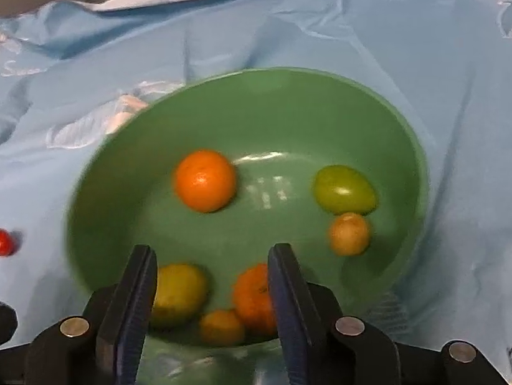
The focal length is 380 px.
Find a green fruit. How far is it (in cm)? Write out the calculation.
Location: (343, 190)
Endpoints: (312, 189), (373, 189)
Span in the image = 373 − 312 = 61 px
Physical span ≈ 4.1 cm
Depth = focal length × physical span ÷ span in the image = 380 × 4.1 ÷ 61 = 25.5 cm
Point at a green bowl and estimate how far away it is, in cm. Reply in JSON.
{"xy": [281, 125], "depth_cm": 28.4}
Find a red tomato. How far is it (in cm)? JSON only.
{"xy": [0, 244], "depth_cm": 30.1}
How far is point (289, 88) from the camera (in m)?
0.27
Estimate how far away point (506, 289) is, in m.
0.18
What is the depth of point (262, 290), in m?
0.19
